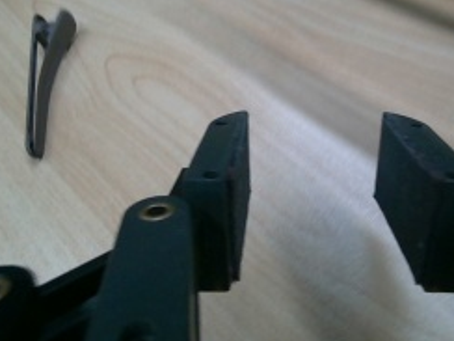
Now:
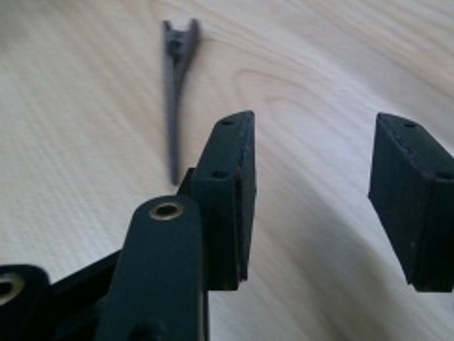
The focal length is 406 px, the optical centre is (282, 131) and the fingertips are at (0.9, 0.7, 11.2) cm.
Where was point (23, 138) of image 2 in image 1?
out of view
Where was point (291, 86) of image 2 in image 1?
[157, 66]
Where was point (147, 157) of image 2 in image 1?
[14, 137]
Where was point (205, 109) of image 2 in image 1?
[75, 91]
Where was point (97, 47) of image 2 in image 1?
out of view
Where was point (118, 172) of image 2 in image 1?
out of view
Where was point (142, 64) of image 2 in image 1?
[19, 56]
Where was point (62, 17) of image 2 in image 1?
out of view
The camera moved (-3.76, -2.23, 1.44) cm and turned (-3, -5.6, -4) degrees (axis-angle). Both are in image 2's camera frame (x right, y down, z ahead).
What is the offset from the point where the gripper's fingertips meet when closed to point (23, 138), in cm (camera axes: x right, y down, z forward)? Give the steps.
Same point in image 1: out of view, so can't triangulate
Depth by eye ~ 16.6 cm
Right of the camera = (x - centre x) * depth / focal length = (23 - 282) * 16.6 / 406 = -10.6 cm
Down from the camera = (y - centre y) * depth / focal length = (138 - 131) * 16.6 / 406 = 0.3 cm
From the fingertips = (right, down, depth) - fingertips = (-10.6, 0.3, 16.6) - (0.9, 0.7, 11.2) = (-11.5, -0.4, 5.4) cm
If I closed now, would that point be between the fingertips? no
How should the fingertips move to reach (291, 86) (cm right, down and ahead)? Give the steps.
Same point in image 1: (157, 66)
Lens distortion: small
With the camera's turn undone = (157, 66) rotated by (3, 5.6, 4) degrees = (204, 39)
Parallax in x = 204 - 291 = -87 px
Pixels from centre = 204 - 282 = -78 px
Depth = (focal length * move right - pixels from centre * move ahead) / parallax = (406 * (-3.76) - (-78) * 1.44) / (-87) = (-1526.56 - (-112.32)) / (-87) = -1414.24 / (-87) = 16.3 cm
Right of the camera = (x - centre x) * depth / focal length = (291 - 282) * 16.3 / 406 = 0.4 cm
Down from the camera = (y - centre y) * depth / focal length = (86 - 131) * 16.3 / 406 = -1.8 cm
From the fingertips = (right, down, depth) - fingertips = (0.4, -1.8, 16.3) - (0.9, 0.7, 11.2) = (-0.5, -2.5, 5.1) cm
If I closed now, would that point be between the fingertips? no
